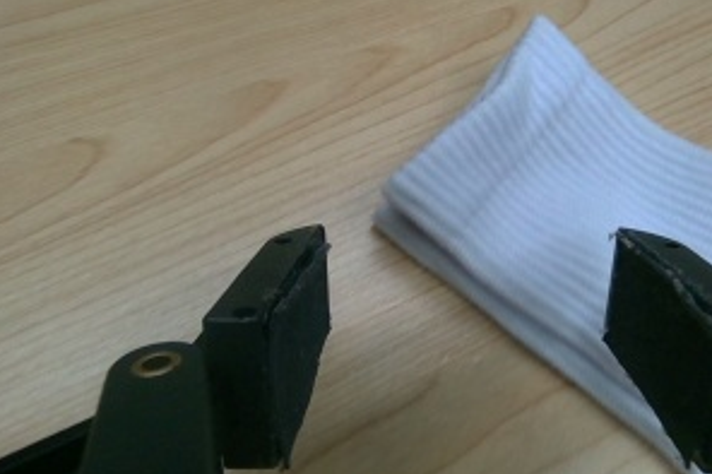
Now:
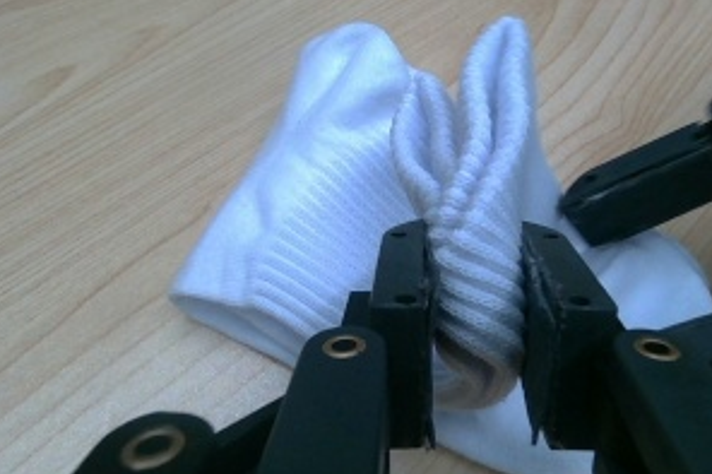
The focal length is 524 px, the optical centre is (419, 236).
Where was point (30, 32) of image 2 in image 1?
[236, 10]
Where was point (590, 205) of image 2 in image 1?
moved
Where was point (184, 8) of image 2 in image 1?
[429, 27]
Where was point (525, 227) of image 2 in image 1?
moved
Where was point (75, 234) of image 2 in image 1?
hidden
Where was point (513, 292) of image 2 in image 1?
moved
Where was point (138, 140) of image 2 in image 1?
[354, 235]
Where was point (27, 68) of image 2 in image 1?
[227, 69]
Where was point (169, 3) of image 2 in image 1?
[412, 14]
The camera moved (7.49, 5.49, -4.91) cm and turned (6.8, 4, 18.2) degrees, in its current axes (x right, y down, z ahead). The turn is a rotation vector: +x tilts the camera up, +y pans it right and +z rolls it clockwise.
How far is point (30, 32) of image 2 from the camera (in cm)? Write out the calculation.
In image 1: (236, 10)
Lens distortion: small
Without the rotation = (236, 10) rotated by (-6.8, -4, -18.2) degrees = (150, 146)
Disparity in x = 150 - 30 = 120 px
Pixels from centre = 150 - 419 = -269 px
Depth = (focal length * move right - pixels from centre * move ahead) / disparity = (524 * 7.49 - (-269) * (-4.91)) / 120 = (3924.76 - 1320.79) / 120 = 2603.97 / 120 = 21.7 cm
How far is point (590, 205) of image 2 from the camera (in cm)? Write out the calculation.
In image 1: it moved, so can't triangulate
Estimated depth ~ 14.1 cm
